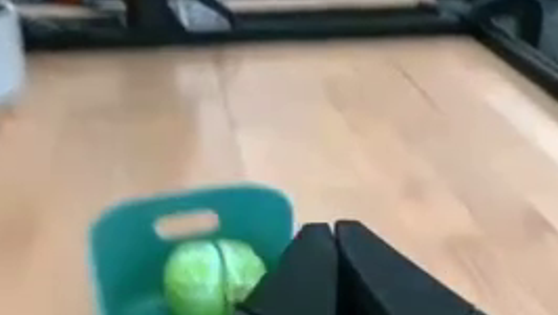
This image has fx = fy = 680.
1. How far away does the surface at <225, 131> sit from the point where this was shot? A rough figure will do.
The camera is 55 cm from the surface at <225, 131>.
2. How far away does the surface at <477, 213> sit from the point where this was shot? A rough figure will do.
The camera is 46 cm from the surface at <477, 213>.
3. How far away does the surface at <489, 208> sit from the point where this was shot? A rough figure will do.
The camera is 46 cm from the surface at <489, 208>.
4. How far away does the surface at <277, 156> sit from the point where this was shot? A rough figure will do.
The camera is 52 cm from the surface at <277, 156>.
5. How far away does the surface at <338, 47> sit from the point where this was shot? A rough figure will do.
The camera is 74 cm from the surface at <338, 47>.
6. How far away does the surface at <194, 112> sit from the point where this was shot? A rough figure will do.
The camera is 59 cm from the surface at <194, 112>.
